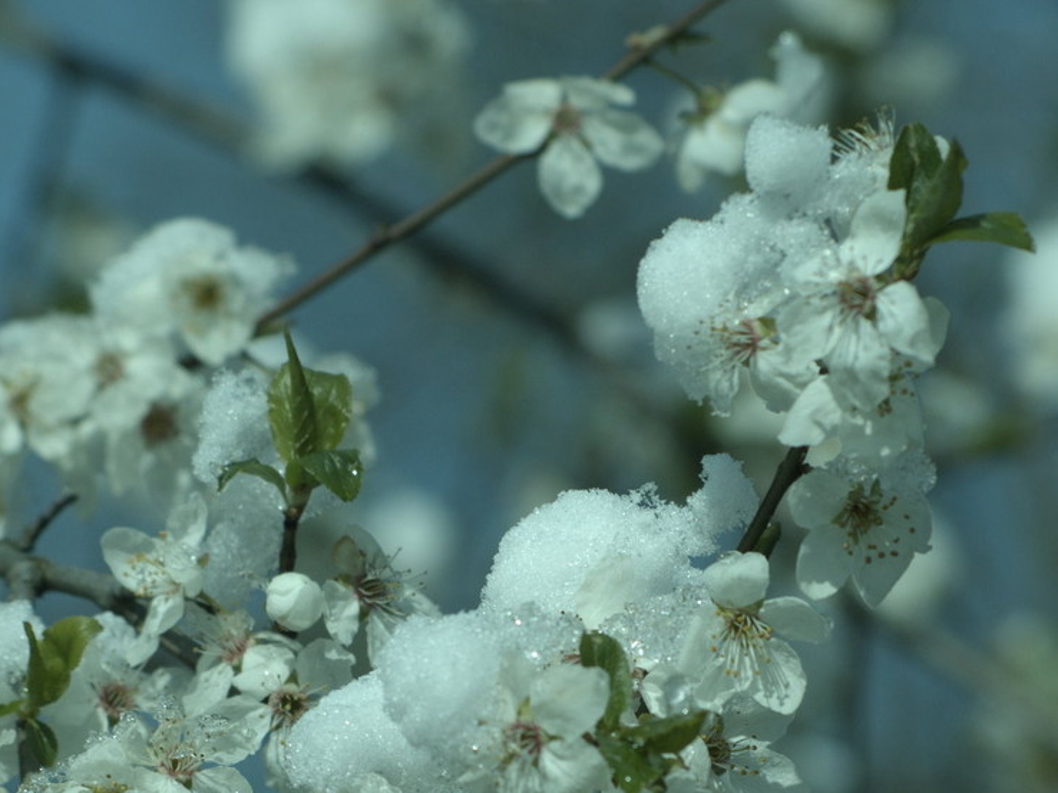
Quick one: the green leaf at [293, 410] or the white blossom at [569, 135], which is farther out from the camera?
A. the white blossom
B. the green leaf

A

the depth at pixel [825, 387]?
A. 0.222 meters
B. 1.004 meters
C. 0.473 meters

A

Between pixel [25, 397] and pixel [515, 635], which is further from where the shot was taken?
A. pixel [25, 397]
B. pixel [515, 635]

A

